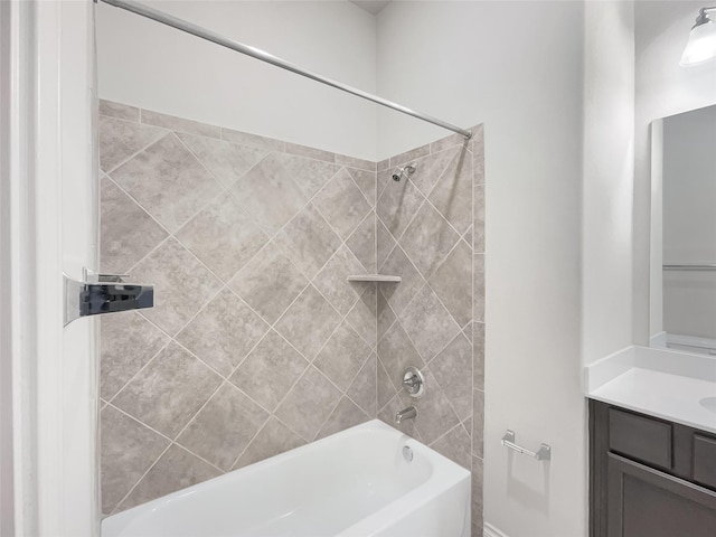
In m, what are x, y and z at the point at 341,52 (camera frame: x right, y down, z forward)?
(-0.09, -1.25, 2.00)

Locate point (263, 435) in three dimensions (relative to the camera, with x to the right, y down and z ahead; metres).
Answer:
(-0.46, 0.82, 1.69)

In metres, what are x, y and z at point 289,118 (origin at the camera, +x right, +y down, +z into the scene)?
(-0.36, -0.78, 1.79)

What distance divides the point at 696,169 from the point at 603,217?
0.46 metres

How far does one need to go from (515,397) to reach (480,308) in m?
0.39

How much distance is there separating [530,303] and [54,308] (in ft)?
4.71

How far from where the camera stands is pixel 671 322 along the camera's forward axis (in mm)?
1471

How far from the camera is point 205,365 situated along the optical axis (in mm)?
1535

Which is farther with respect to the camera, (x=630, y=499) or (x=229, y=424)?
(x=229, y=424)

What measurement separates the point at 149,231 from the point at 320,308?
34.3 inches

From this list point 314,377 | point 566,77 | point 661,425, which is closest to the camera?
point 661,425

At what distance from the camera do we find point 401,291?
1.95 metres

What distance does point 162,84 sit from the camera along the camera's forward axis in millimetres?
1454

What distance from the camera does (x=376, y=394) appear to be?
6.95 feet

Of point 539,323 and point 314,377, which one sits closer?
point 539,323

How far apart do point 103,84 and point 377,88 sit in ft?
4.74

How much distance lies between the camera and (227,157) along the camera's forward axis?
5.22ft

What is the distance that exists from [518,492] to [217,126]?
6.68 feet

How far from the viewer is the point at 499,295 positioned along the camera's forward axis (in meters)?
1.49

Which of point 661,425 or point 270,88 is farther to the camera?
point 270,88

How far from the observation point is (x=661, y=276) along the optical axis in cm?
149

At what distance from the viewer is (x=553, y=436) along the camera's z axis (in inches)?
51.9

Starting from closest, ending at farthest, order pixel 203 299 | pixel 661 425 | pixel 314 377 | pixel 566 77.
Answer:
1. pixel 661 425
2. pixel 566 77
3. pixel 203 299
4. pixel 314 377
